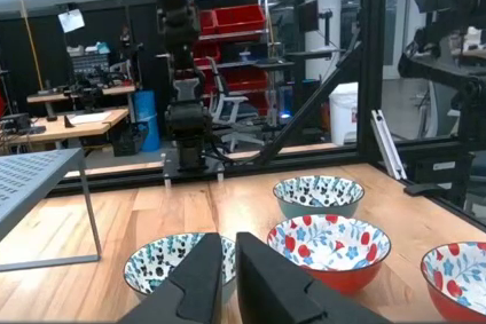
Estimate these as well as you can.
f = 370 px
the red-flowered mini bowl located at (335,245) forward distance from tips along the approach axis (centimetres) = 28
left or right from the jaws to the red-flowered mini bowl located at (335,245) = right
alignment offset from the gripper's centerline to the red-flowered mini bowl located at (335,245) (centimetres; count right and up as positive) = 15, -15
